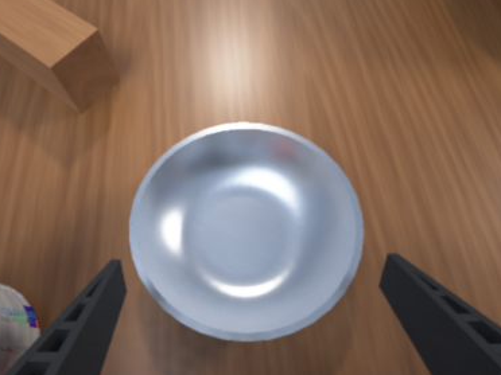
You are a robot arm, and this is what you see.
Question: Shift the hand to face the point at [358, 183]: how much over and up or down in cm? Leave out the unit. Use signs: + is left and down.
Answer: -6.2, -0.6

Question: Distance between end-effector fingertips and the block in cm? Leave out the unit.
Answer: 16.7

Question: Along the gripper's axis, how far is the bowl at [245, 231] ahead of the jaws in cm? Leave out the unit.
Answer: 4.8

